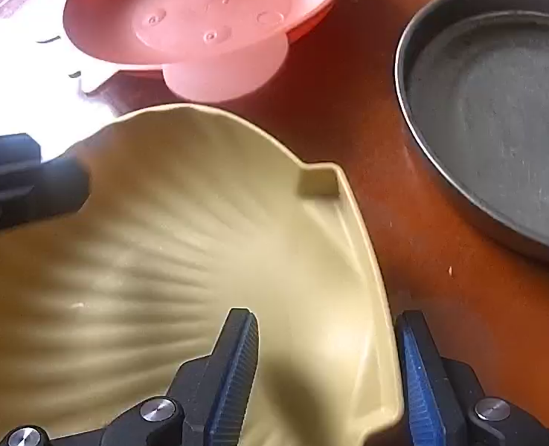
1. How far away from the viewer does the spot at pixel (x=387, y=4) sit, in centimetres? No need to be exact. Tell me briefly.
Looks like 20 centimeters.
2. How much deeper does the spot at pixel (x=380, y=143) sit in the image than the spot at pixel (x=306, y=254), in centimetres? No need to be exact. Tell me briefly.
Roughly 3 centimeters farther from the camera.
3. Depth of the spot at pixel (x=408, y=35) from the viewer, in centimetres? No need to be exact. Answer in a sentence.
The depth is 16 centimeters.
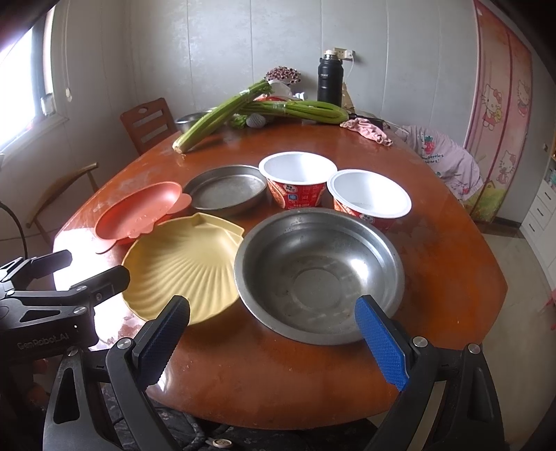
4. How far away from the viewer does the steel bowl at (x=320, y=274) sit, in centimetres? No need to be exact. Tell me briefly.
Looks like 21 centimeters.
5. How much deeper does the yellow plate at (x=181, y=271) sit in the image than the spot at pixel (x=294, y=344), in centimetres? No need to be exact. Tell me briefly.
Roughly 5 centimeters farther from the camera.
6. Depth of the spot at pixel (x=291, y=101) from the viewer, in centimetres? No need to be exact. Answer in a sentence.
The depth is 60 centimeters.
